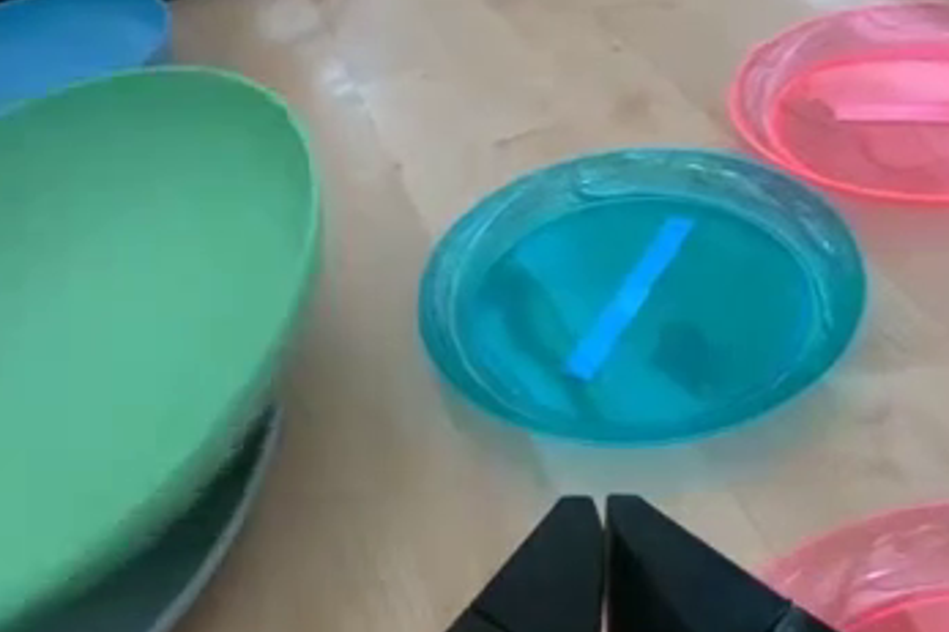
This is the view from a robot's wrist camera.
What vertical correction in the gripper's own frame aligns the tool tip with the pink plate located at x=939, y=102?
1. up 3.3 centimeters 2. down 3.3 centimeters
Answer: 1
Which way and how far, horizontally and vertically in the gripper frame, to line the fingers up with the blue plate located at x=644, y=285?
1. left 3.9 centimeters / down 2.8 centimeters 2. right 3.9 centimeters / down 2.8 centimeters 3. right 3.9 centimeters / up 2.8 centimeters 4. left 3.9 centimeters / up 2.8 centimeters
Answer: 2
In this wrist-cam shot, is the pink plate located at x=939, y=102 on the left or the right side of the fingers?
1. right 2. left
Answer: 1
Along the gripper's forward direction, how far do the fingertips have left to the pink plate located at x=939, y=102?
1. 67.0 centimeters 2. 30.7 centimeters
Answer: 2
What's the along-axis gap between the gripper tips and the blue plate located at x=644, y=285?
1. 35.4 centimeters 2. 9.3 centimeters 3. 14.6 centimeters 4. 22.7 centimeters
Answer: 4
